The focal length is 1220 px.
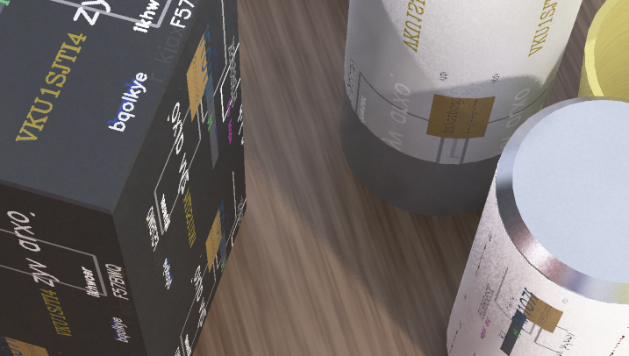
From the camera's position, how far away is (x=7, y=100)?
0.986 ft

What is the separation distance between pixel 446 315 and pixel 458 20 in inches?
5.13

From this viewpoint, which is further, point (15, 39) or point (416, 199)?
point (416, 199)

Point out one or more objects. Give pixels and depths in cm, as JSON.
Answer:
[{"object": "can", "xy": [582, 247], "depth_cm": 32.8}]

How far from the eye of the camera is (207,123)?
1.185 ft

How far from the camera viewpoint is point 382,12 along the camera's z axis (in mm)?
381

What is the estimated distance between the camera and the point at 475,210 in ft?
1.546

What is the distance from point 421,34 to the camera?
1.230ft

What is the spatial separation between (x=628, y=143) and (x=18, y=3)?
0.171 meters

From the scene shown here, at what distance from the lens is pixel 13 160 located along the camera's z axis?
292 mm

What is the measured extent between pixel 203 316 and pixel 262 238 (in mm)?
40

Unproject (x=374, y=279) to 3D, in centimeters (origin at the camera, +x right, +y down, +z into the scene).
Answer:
(2.2, 3.8, 45.6)

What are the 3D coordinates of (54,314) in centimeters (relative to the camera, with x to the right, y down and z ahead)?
(-7.6, 4.0, 35.7)

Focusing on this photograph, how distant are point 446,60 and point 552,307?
8.8 cm

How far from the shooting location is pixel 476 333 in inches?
15.42

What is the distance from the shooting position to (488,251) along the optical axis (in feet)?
1.168

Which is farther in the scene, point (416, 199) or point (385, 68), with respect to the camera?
point (416, 199)

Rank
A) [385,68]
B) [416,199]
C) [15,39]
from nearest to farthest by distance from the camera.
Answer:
1. [15,39]
2. [385,68]
3. [416,199]
